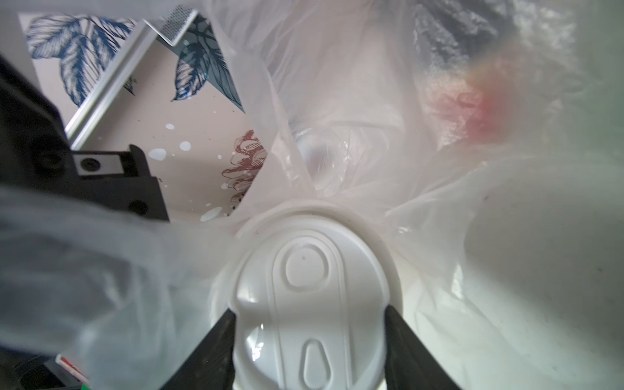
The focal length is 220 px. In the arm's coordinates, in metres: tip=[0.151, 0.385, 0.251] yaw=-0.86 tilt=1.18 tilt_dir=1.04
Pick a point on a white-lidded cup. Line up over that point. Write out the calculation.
White-lidded cup: at (310, 287)
Spot straight below the gripper: (311, 317)
Offset right in the image ≈ 0.008 m
Offset up in the image ≈ 0.009 m
Image right, in the arm's axes = (cos(yaw), sin(yaw)) = (cos(-0.86), sin(-0.86)) = (0.652, -0.758)
Image up, in the arm's axes = (-sin(yaw), cos(yaw)) = (0.758, 0.652)
Move = offset right × image right + offset up × image up = 0.008 × (0.652, -0.758) + 0.009 × (0.758, 0.652) = (0.012, 0.000) m
Target = tip + move = (0.151, 0.385) + (0.012, 0.000) = (0.163, 0.385) m
Distance to move = √(0.012² + 0.000²) = 0.012 m
Lined up already (within 0.02 m)? 0.012 < 0.02, so yes
